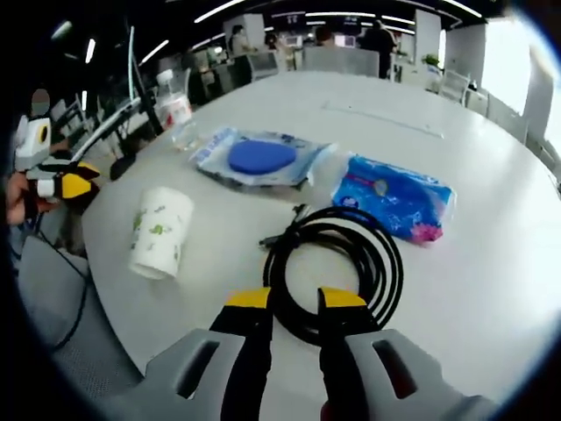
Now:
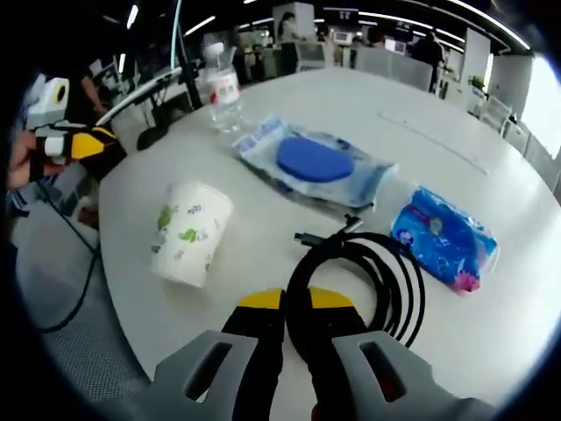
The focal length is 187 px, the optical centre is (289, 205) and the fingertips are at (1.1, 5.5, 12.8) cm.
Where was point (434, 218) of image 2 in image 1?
[377, 181]
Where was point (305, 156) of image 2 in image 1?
[253, 155]
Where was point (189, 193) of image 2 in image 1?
[154, 197]
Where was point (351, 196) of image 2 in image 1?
[293, 177]
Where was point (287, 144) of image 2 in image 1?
[236, 148]
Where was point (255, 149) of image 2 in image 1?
[210, 157]
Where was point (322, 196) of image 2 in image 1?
[266, 182]
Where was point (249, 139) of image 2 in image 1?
[204, 150]
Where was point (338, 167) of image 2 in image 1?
[282, 158]
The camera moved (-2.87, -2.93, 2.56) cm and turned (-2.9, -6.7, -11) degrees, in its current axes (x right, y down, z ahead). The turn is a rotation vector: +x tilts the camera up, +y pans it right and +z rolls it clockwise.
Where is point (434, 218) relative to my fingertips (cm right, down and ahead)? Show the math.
Same point in image 1: (377, 181)
Lens distortion: too large to triangulate
Depth by eye ≈ 15.4 cm
Right of the camera ≈ 15.4 cm
Down from the camera ≈ 1.5 cm
From the fingertips = (right, down, depth) − fingertips = (15.4, 1.5, 15.4) − (1.1, 5.5, 12.8) = (14.3, -4.0, 2.6) cm
Would the fingertips close on that exact spot? no
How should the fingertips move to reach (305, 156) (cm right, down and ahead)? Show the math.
Same point in image 1: (253, 155)
Lens distortion: too large to triangulate
Depth by eye ≈ 23.7 cm
Right of the camera = (x − centre x) × depth / focal length = (305 − 289) × 23.7 / 187 = 2.0 cm
Down from the camera = (y − centre y) × depth / focal length = (156 − 205) × 23.7 / 187 = -6.2 cm
From the fingertips = (right, down, depth) − fingertips = (2.0, -6.2, 23.7) − (1.1, 5.5, 12.8) = (0.9, -11.7, 10.9) cm
Would the fingertips close on that exact spot? no
